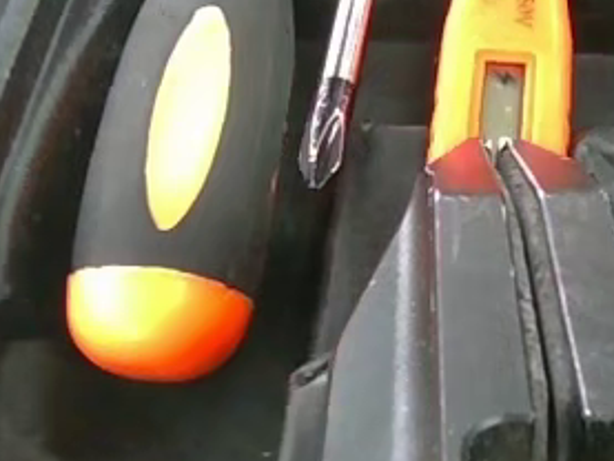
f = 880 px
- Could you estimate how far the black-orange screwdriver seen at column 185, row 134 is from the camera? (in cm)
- Depth: 10.7 cm.
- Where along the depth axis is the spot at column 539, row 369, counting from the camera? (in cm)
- 6.1 cm or so.
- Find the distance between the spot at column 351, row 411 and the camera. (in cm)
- 6.3 cm from the camera.
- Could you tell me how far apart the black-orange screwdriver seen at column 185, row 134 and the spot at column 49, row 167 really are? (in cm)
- Just about 2.0 cm.
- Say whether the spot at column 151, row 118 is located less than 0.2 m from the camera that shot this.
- Yes.
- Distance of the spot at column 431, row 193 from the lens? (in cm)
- The depth is 8.2 cm.
